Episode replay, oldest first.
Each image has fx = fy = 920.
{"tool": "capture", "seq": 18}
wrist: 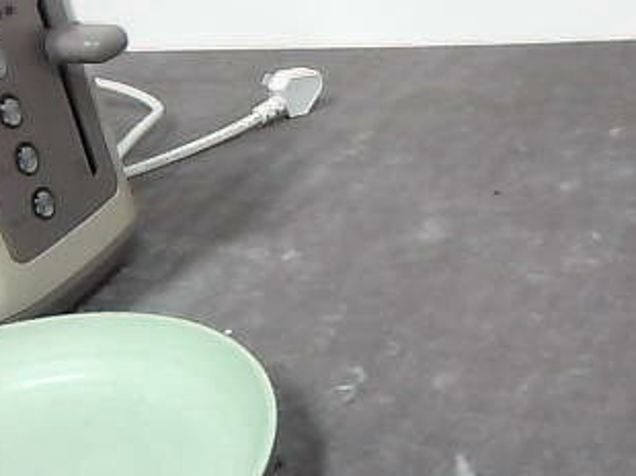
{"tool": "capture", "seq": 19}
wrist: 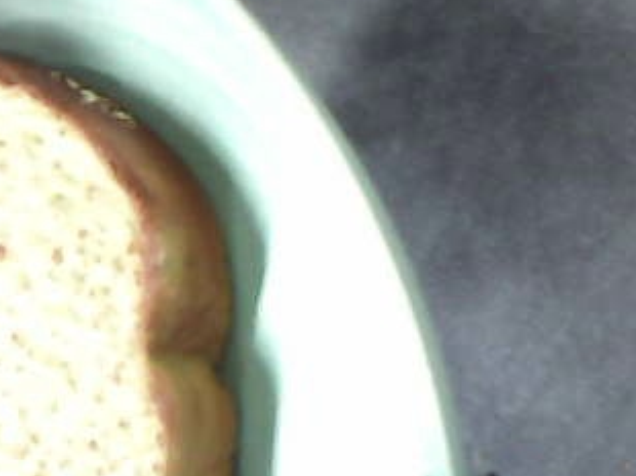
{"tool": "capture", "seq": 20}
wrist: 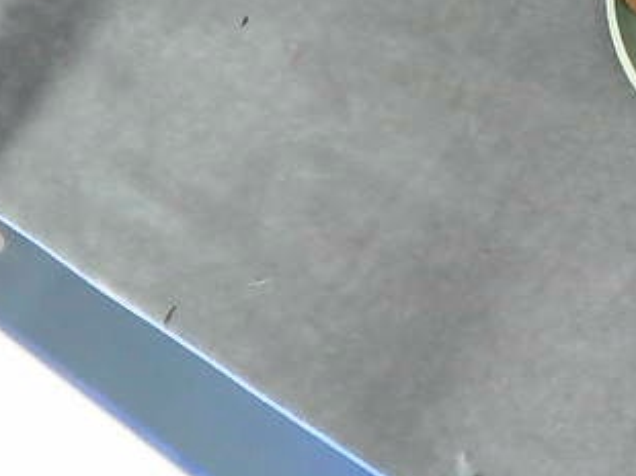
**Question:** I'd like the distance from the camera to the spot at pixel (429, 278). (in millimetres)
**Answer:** Around 383mm

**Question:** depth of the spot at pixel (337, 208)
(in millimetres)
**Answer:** Around 420mm

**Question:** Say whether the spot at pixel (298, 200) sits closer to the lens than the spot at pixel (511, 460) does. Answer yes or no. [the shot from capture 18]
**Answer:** No

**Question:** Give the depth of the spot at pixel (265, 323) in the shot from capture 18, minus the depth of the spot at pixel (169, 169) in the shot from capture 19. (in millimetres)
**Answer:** 258mm

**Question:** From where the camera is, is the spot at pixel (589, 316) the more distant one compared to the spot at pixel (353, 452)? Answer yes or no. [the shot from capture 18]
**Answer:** Yes

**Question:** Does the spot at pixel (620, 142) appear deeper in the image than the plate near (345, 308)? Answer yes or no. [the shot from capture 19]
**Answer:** Yes

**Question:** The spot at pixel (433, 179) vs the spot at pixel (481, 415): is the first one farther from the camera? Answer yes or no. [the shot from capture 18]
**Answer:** Yes

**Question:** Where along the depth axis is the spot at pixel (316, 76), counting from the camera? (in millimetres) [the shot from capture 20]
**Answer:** Around 455mm

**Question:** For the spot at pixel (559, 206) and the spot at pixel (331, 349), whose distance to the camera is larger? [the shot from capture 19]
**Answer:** The spot at pixel (559, 206)

